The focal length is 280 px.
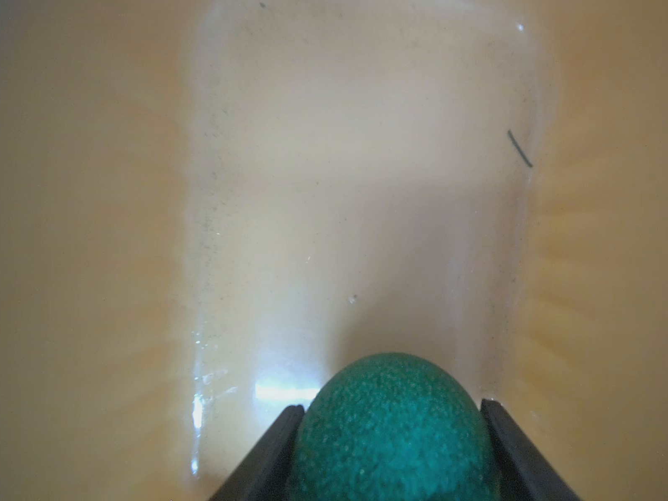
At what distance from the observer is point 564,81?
9.6cm

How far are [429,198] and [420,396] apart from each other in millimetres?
70

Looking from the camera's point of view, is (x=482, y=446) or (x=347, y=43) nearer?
(x=482, y=446)

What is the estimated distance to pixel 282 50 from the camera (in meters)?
0.11

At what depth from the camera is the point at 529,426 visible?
9.9cm

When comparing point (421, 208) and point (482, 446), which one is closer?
point (482, 446)

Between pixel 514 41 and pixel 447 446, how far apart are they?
13.4 centimetres

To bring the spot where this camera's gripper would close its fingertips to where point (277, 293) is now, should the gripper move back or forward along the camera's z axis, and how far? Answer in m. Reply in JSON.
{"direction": "forward", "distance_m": 0.026}

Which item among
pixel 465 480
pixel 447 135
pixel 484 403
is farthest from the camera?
pixel 447 135

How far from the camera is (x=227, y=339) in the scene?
12.0 centimetres

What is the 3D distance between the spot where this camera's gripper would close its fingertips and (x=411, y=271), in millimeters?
52

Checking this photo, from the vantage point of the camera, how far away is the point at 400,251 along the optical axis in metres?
0.11

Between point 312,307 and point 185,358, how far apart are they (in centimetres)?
5.3

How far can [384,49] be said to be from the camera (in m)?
0.11

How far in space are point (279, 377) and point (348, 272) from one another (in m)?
0.05

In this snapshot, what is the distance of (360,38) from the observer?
11.1 cm

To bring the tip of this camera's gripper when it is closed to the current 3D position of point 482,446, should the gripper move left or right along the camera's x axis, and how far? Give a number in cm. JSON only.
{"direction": "right", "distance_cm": 2.2}

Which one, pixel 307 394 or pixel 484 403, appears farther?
pixel 307 394

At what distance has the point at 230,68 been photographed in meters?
0.11

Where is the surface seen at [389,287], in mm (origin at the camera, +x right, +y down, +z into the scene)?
(23, 14, 113)

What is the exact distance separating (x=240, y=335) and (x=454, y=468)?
0.292 ft

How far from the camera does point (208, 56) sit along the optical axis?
0.368 ft

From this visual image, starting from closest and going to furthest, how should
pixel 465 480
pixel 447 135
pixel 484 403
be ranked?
pixel 465 480
pixel 484 403
pixel 447 135

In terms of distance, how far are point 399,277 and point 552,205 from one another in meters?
0.06

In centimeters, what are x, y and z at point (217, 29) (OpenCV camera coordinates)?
(-4.2, -7.7, 11.2)

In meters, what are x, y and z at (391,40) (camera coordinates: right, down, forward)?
(0.023, -0.077, 0.109)

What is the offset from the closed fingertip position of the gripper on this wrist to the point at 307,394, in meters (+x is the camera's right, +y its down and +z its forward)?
(-0.026, 0.003, 0.026)
